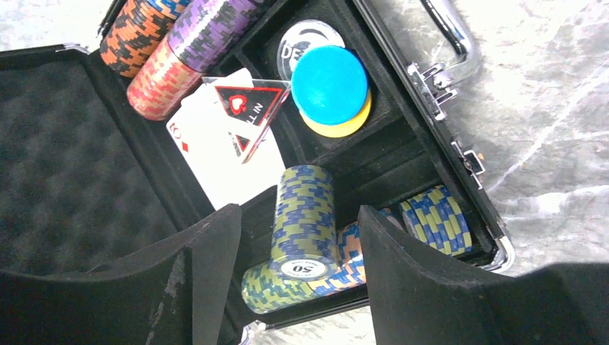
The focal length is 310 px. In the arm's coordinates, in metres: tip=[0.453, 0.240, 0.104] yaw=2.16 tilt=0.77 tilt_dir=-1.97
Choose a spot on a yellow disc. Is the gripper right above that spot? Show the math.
Yellow disc: at (343, 129)
Where the gripper would land: (357, 172)
Gap right in the picture ~ -0.007 m
Gap up in the picture ~ 0.030 m
Picture right, in the arm's axes = (cos(yaw), sin(yaw)) = (cos(2.16), sin(2.16)) = (-0.556, 0.831)
Picture up, in the arm's axes = (-sin(yaw), cos(yaw)) = (-0.831, -0.556)
Move = gap right * picture right + gap up * picture up = -0.007 * (-0.556, 0.831) + 0.030 * (-0.831, -0.556) = (-0.021, -0.022) m
New position = tip + move = (0.453, 0.240) + (-0.021, -0.022) = (0.432, 0.218) m
Length of the move = sqrt((-0.021)**2 + (-0.022)**2) = 0.030 m
Lined up (within 0.02 m)? 0.030 >= 0.02, so no
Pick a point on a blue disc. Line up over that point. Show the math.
Blue disc: at (328, 75)
Where the gripper would land: (357, 172)
Gap right in the picture ~ -0.014 m
Gap up in the picture ~ 0.064 m
Picture right, in the arm's axes = (cos(yaw), sin(yaw)) = (cos(2.16), sin(2.16)) = (-0.556, 0.831)
Picture up, in the arm's axes = (-sin(yaw), cos(yaw)) = (-0.831, -0.556)
Move = gap right * picture right + gap up * picture up = -0.014 * (-0.556, 0.831) + 0.064 * (-0.831, -0.556) = (-0.045, -0.047) m
New position = tip + move = (0.453, 0.240) + (-0.045, -0.047) = (0.408, 0.193) m
Length of the move = sqrt((-0.045)**2 + (-0.047)**2) = 0.065 m
Lined up before the move (within 0.02 m)? 0.065 >= 0.02, so no
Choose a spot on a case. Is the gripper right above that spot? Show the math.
Case: at (100, 156)
Where the gripper would land: (357, 172)
Gap right in the picture ~ -0.208 m
Gap up in the picture ~ 0.003 m
Picture right, in the arm's axes = (cos(yaw), sin(yaw)) = (cos(2.16), sin(2.16)) = (-0.556, 0.831)
Picture up, in the arm's axes = (-sin(yaw), cos(yaw)) = (-0.831, -0.556)
Move = gap right * picture right + gap up * picture up = -0.208 * (-0.556, 0.831) + 0.003 * (-0.831, -0.556) = (0.113, -0.175) m
New position = tip + move = (0.453, 0.240) + (0.113, -0.175) = (0.566, 0.065) m
Length of the move = sqrt(0.113**2 + (-0.175)**2) = 0.208 m
Lined up (within 0.02 m)? 0.208 >= 0.02, so no
